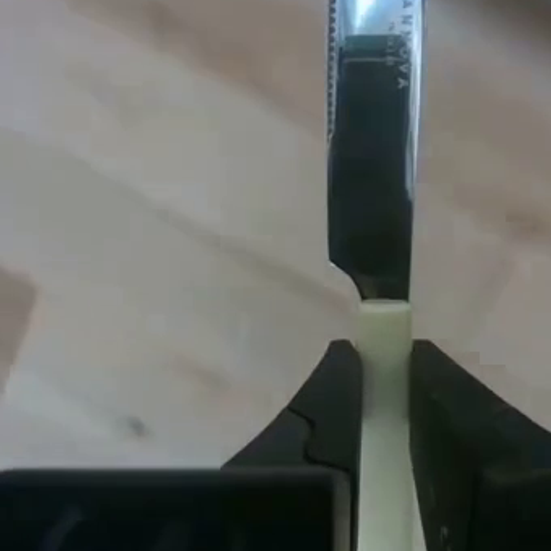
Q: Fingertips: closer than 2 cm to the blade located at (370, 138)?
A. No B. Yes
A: A
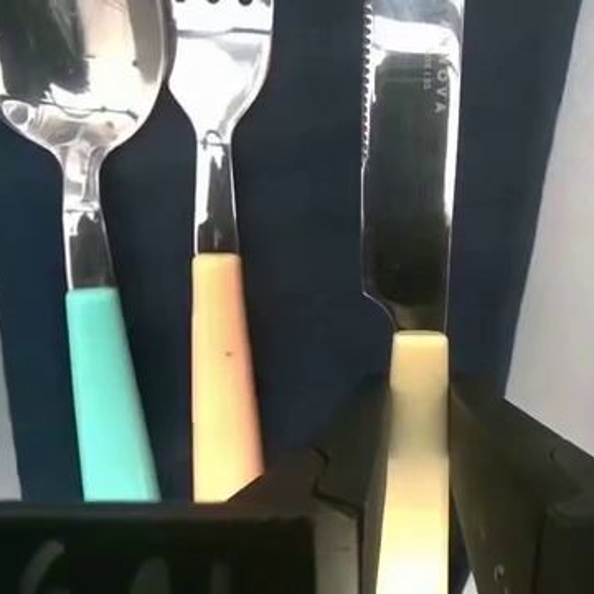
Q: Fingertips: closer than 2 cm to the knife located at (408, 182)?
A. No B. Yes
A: A
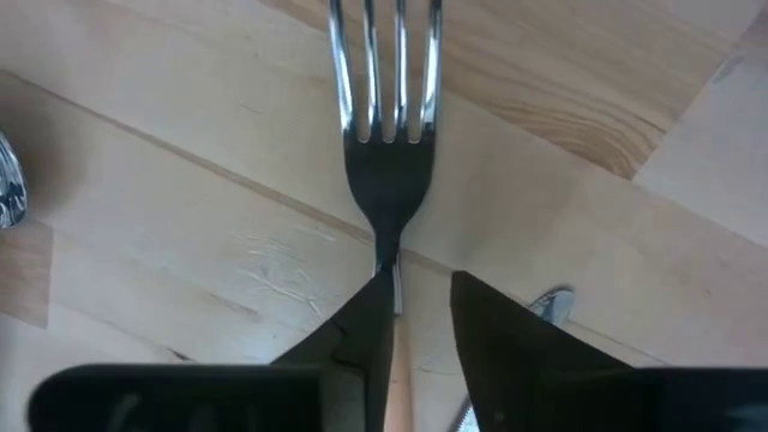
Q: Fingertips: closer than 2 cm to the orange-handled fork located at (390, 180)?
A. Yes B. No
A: B
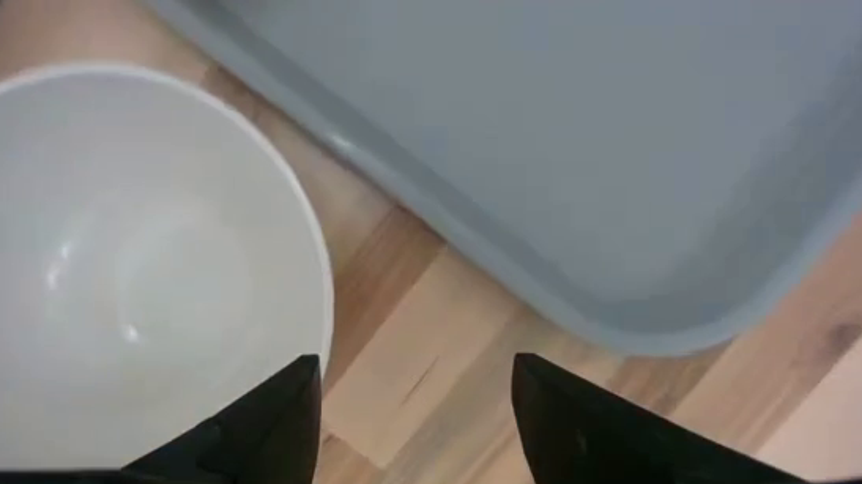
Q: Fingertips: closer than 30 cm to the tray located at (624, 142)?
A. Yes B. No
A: A
